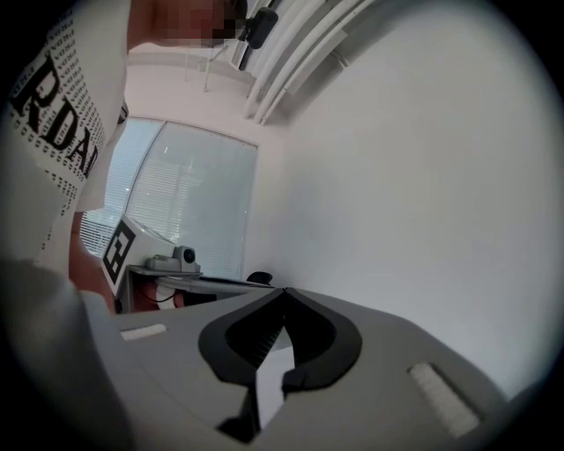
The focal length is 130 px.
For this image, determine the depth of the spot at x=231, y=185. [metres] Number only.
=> 1.28
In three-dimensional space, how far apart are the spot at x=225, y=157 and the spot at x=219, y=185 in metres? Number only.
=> 0.34
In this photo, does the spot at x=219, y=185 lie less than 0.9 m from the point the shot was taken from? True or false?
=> false
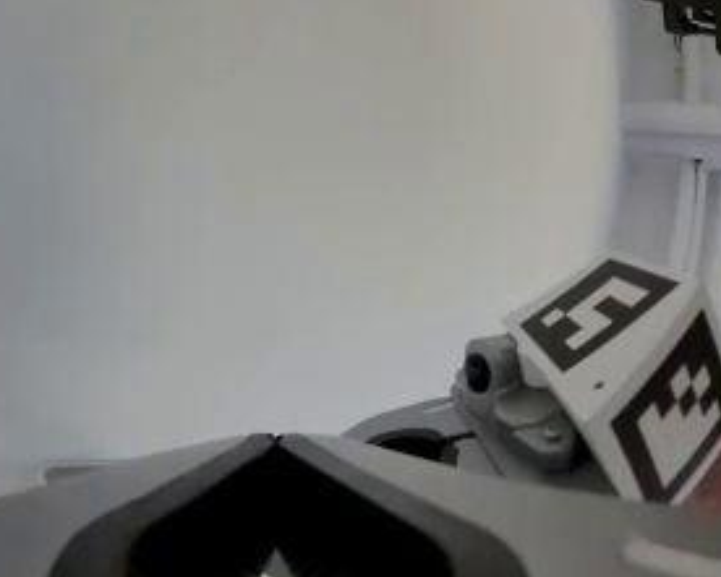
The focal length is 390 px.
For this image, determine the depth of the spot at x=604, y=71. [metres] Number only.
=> 1.15
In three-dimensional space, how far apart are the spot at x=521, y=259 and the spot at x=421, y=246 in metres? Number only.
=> 0.36
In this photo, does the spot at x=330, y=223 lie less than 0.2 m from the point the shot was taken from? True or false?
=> false
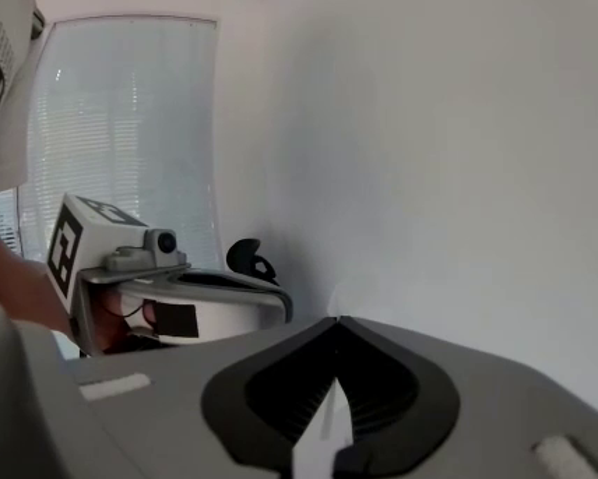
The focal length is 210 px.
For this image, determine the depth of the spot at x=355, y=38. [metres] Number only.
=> 0.44
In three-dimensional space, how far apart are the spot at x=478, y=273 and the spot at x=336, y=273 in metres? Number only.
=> 0.48
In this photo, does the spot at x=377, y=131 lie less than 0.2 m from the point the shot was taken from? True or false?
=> false
